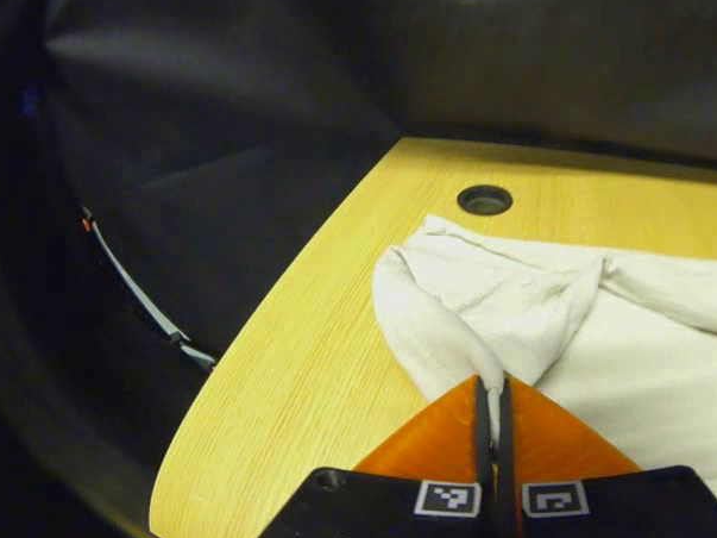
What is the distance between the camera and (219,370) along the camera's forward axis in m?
0.244

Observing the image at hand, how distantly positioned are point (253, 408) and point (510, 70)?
37.7 centimetres

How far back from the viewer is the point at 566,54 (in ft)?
0.821

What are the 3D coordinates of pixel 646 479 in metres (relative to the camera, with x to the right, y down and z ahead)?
(0.055, 0.059, 0.056)

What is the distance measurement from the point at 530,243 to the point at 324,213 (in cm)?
30.7

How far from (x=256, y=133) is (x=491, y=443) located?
43.8 centimetres

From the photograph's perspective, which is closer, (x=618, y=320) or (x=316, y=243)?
(x=618, y=320)

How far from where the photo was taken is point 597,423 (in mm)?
151

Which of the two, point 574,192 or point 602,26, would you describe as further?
point 574,192

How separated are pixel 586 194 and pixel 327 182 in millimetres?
314

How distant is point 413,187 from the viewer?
0.382 m

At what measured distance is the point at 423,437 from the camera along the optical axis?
0.337ft

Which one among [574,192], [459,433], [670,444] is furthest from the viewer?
[574,192]

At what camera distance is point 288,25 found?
311 millimetres

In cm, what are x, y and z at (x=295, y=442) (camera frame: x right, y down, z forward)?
(-4.5, 11.0, 19.7)

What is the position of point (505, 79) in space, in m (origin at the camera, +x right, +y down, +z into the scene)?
(0.130, -0.208, 0.303)

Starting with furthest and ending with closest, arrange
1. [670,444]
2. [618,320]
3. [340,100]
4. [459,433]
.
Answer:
1. [340,100]
2. [618,320]
3. [670,444]
4. [459,433]

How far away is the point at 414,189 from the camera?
0.378m

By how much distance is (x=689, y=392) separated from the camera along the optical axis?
14.0 centimetres

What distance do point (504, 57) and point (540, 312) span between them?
0.264 meters

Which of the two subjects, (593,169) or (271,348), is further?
(593,169)

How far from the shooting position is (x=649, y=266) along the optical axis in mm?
203

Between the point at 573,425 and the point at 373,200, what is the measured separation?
0.315 metres
